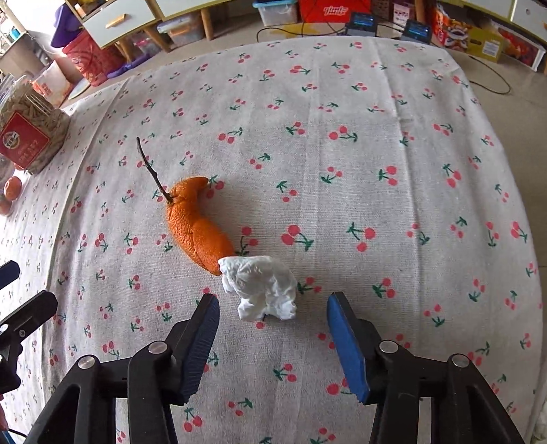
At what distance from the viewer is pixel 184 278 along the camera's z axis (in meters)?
0.14

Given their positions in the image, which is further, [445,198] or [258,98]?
[258,98]

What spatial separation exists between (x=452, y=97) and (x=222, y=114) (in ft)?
0.62

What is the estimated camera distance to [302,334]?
0.11 metres

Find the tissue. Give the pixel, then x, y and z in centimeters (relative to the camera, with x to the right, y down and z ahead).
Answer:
(261, 290), at (-0.5, 2.8, 10.4)

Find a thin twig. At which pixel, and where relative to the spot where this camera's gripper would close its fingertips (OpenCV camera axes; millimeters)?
(150, 168), offset (-89, -79, 25)

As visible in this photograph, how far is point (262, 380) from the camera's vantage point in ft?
0.35

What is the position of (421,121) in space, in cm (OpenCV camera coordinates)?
(10.3, -7.4, 13.2)

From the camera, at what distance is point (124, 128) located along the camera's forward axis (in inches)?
7.96

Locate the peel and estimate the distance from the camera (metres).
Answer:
(195, 225), 0.119 metres

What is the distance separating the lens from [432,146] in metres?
0.12

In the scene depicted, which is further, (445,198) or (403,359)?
(445,198)

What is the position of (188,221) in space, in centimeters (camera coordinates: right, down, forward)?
(-4.4, -0.4, 11.9)

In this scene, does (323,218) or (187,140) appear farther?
(187,140)

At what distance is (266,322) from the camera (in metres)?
0.12

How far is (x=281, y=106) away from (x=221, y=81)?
0.08 m

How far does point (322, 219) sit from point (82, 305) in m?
0.20

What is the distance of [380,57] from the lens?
0.16 m

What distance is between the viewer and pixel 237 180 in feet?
0.48

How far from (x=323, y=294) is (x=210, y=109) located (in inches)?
6.45

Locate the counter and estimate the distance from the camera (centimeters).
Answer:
(342, 171), 13.4 centimeters
